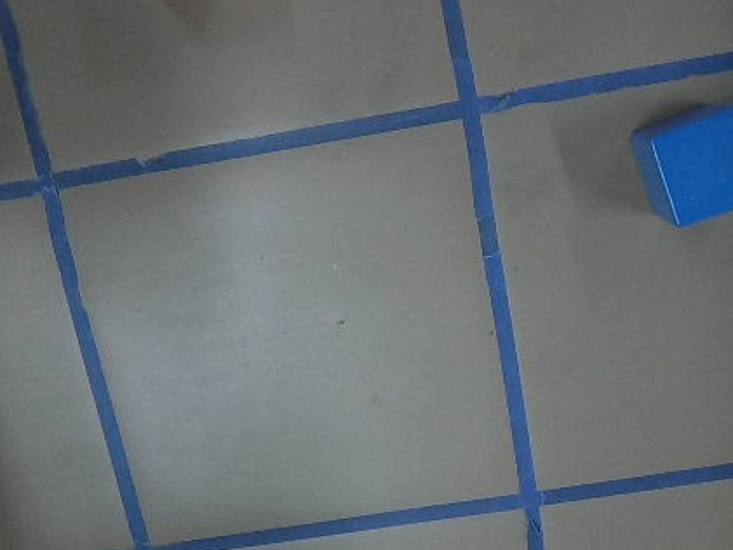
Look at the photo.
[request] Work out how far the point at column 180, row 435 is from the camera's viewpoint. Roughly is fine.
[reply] Looks like 51 centimetres.
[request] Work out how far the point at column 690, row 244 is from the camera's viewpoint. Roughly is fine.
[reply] Looks like 45 centimetres.
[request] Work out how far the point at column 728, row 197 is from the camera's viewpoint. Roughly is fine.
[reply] Looks like 39 centimetres.
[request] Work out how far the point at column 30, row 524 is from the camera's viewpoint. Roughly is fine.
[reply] Looks like 53 centimetres.
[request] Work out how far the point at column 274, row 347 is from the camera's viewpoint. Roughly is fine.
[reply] Looks like 49 centimetres.
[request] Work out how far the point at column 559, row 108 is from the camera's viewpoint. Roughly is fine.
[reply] Looks like 44 centimetres.
